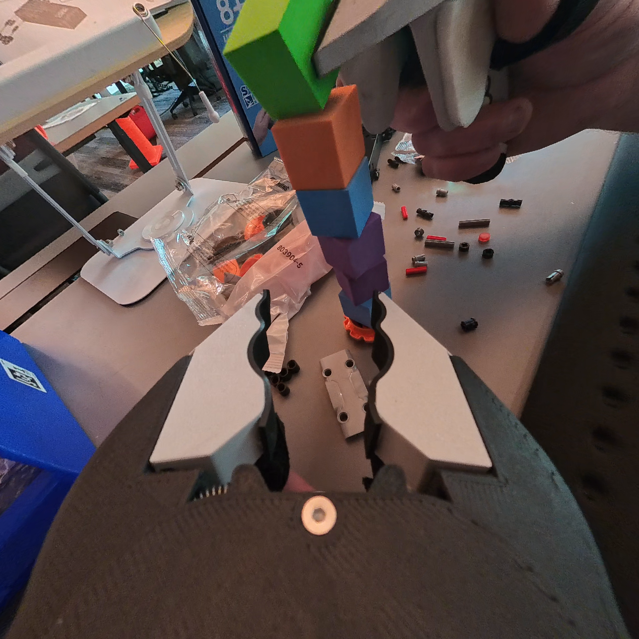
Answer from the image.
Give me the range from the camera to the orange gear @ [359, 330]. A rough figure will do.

0.20 m.

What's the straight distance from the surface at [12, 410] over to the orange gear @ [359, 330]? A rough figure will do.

0.23 m.

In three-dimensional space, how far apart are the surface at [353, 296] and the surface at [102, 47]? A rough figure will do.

0.31 m.

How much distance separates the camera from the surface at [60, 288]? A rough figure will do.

0.38 m.

